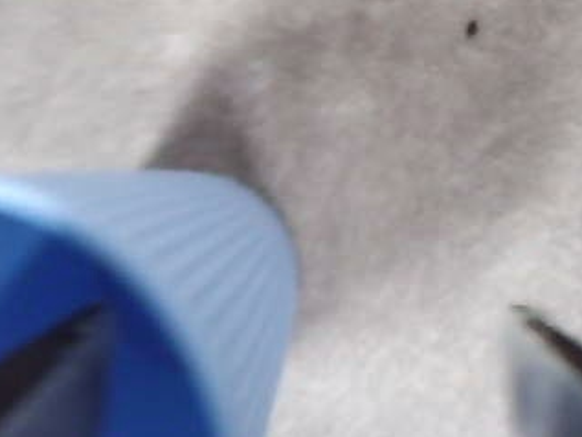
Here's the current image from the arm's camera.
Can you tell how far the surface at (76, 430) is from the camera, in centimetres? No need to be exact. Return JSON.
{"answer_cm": 12}
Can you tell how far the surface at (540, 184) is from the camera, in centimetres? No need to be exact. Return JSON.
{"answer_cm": 20}
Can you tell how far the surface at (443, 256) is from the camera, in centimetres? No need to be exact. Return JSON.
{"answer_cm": 21}
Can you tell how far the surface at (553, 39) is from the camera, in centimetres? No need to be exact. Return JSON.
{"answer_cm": 20}
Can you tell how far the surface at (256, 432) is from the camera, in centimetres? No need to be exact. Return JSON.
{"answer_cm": 13}
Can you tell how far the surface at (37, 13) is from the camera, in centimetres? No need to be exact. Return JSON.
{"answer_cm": 22}
